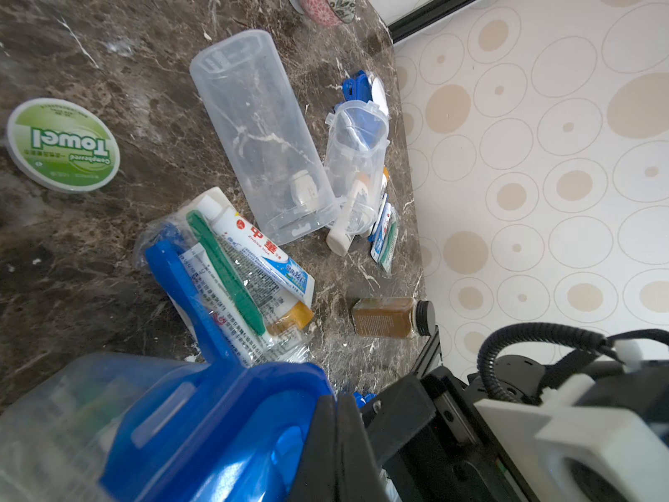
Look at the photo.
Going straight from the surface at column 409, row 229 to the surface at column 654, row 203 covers 45.4 cm.
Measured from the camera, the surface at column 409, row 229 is 65.1 cm away.
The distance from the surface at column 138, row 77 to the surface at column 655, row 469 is 30.6 cm.
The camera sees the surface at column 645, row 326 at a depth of 56.7 cm.
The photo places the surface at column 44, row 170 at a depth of 14.3 cm.
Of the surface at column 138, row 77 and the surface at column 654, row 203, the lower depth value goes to the surface at column 138, row 77.
